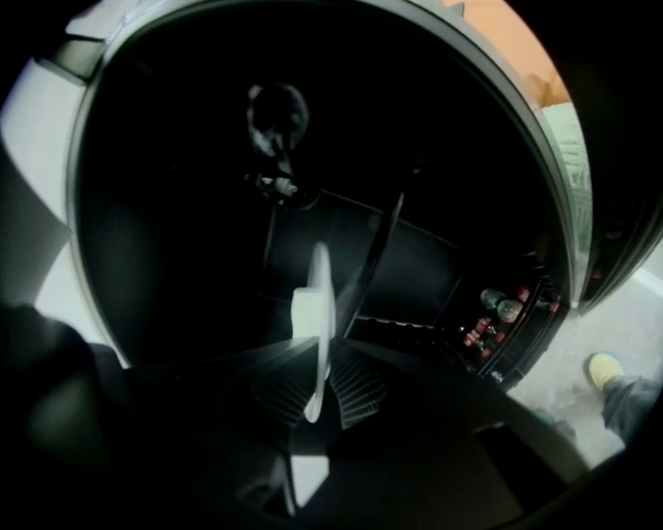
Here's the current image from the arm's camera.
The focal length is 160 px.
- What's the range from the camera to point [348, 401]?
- Roughly 0.082 m.
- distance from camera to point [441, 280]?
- Roughly 0.382 m.
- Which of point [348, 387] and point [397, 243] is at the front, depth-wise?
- Point [348, 387].
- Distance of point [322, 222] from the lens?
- Roughly 0.319 m.
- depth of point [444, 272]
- Roughly 0.374 m.
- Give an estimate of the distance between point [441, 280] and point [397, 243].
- Roughly 0.185 m.
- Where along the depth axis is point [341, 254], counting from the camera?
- Roughly 0.343 m.
